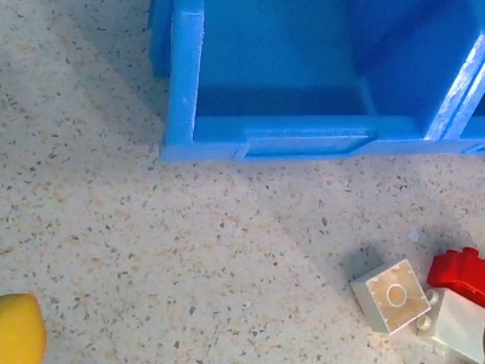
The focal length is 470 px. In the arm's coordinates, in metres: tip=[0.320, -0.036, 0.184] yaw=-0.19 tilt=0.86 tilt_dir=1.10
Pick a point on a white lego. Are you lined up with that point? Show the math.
White lego: pixel (392, 299)
Spot straight below the gripper: (164, 318)
Error right in the image ≈ 0.125 m
Error up in the image ≈ 0.012 m
Image right, in the arm's axes = (cos(yaw), sin(yaw)) = (cos(-0.19), sin(-0.19)) = (0.982, -0.189)
Image up, in the arm's axes = (-sin(yaw), cos(yaw)) = (0.189, 0.982)
Move = error right × image right + error up × image up = 0.125 × (0.982, -0.189) + 0.012 × (0.189, 0.982) = (0.125, -0.012) m
Goal = tip + move = (0.320, -0.036) + (0.125, -0.012) = (0.445, -0.048) m
Distance to move = √(0.125² + (-0.012)²) = 0.126 m
Lined up (within 0.02 m)? 0.126 ≥ 0.02, so no
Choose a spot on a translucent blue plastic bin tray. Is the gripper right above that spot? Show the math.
Translucent blue plastic bin tray: pixel (332, 17)
Spot straight below the gripper: (164, 318)
Error right in the image ≈ 0.103 m
Error up in the image ≈ 0.203 m
Image right, in the arm's axes = (cos(yaw), sin(yaw)) = (cos(-0.19), sin(-0.19)) = (0.982, -0.189)
Image up, in the arm's axes = (-sin(yaw), cos(yaw)) = (0.189, 0.982)
Move = error right × image right + error up × image up = 0.103 × (0.982, -0.189) + 0.203 × (0.189, 0.982) = (0.140, 0.180) m
Goal = tip + move = (0.320, -0.036) + (0.140, 0.180) = (0.460, 0.144) m
Distance to move = √(0.140² + 0.180²) = 0.228 m
Lined up (within 0.02 m)? 0.228 ≥ 0.02, so no
